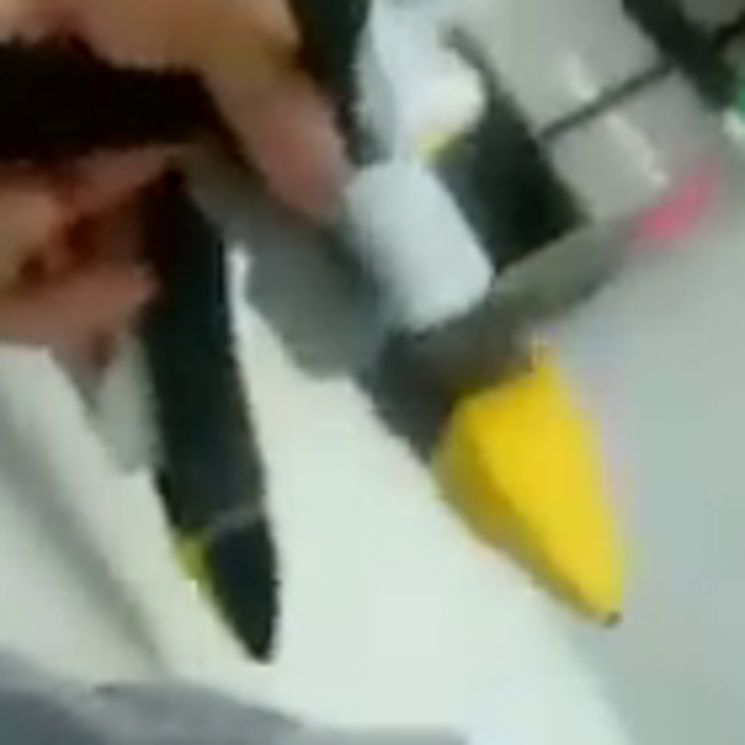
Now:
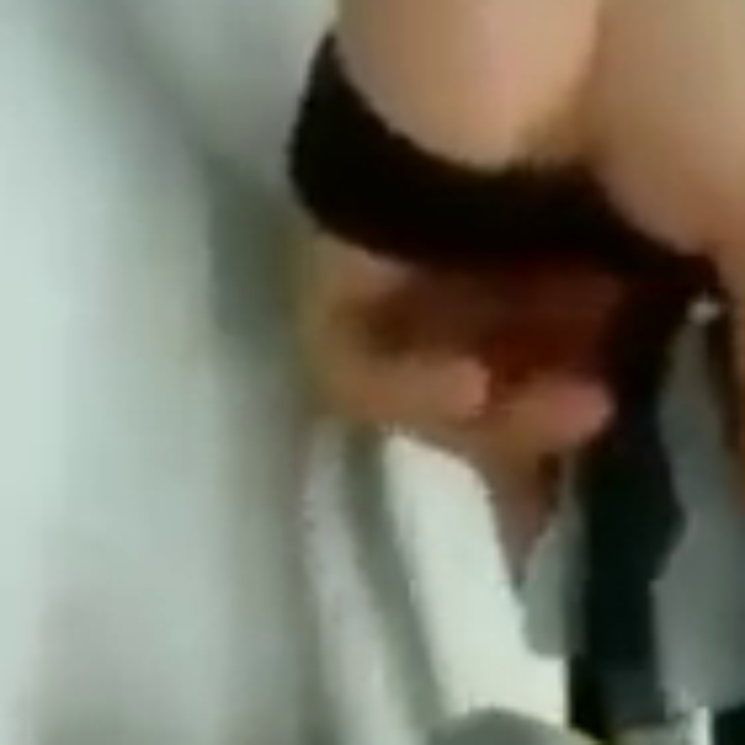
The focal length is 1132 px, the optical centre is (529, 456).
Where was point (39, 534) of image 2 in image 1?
out of view
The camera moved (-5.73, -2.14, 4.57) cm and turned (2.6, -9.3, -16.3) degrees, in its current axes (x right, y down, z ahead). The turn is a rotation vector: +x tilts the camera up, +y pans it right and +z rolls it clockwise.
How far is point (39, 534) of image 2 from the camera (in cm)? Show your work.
Same point in image 1: out of view, so can't triangulate
Depth by eye ≈ 13.8 cm
